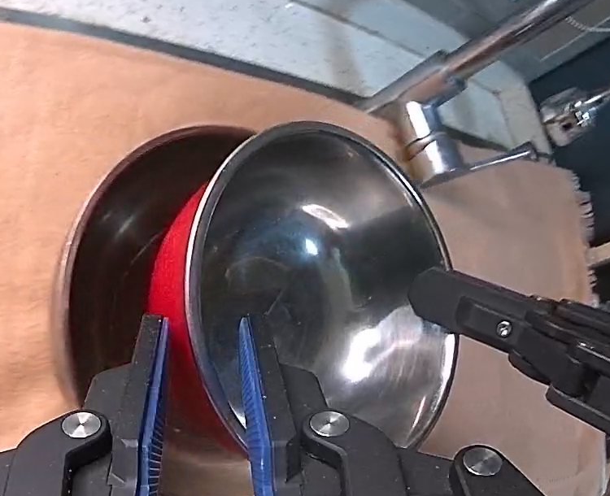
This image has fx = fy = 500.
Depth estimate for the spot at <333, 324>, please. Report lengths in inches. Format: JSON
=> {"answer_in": 7.4}
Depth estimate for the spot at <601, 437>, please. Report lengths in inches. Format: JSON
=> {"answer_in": 21.9}
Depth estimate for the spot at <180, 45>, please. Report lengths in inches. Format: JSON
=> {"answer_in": 12.7}
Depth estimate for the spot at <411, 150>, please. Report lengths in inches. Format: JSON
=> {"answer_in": 14.7}
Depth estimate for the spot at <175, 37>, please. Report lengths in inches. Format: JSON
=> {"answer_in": 12.7}
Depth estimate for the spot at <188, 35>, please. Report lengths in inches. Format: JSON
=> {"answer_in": 13.0}
